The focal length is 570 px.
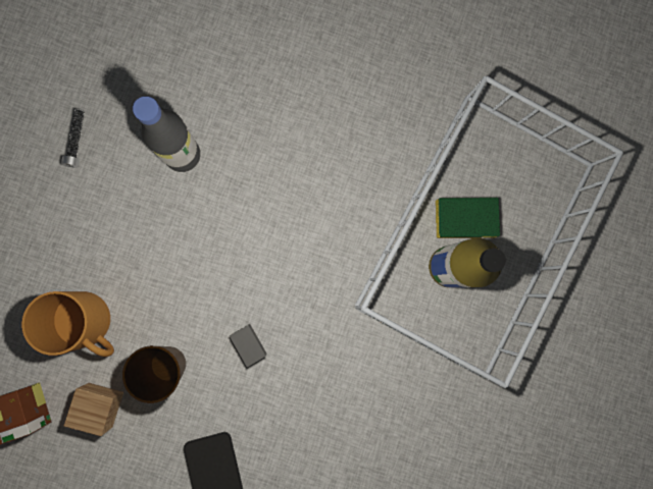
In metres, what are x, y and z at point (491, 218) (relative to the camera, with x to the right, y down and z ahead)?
(0.264, -0.042, 0.921)

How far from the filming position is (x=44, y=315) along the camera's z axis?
0.849 meters

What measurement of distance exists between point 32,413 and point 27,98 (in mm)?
488

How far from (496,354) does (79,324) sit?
0.658 metres

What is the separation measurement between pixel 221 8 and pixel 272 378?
23.95 inches

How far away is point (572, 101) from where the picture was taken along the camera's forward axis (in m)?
0.971

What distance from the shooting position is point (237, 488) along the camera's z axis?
87.9 cm

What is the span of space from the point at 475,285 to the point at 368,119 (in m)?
0.337

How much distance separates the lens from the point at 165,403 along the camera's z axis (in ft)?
2.923

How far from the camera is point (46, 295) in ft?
2.623

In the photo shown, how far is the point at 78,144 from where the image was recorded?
0.901m

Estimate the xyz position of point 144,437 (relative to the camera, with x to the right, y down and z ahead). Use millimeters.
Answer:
(-281, 298, 885)

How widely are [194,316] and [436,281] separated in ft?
1.275

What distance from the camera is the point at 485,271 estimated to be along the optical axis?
0.751 m

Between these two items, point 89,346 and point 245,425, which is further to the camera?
point 245,425

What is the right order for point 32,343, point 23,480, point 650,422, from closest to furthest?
point 32,343 < point 23,480 < point 650,422

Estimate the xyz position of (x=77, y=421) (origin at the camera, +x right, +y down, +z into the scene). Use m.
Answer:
(-0.359, 0.255, 0.828)

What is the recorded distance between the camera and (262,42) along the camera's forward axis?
0.947m

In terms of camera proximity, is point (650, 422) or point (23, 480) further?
point (650, 422)

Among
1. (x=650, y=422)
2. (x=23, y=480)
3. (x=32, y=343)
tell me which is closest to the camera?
(x=32, y=343)

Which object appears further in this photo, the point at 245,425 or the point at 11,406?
the point at 245,425

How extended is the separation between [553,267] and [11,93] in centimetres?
89.4

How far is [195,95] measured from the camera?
3.059 feet
